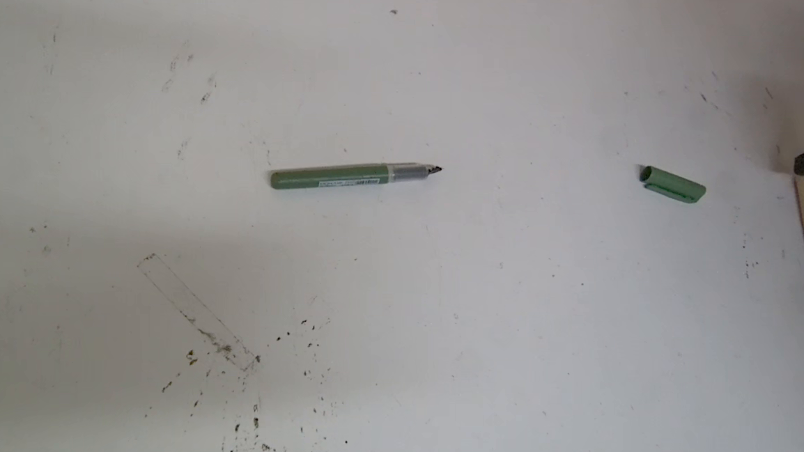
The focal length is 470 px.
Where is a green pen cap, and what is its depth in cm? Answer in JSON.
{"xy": [658, 180], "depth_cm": 38.7}
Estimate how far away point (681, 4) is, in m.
0.49
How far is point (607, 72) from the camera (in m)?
0.42
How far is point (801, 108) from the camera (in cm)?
48.9
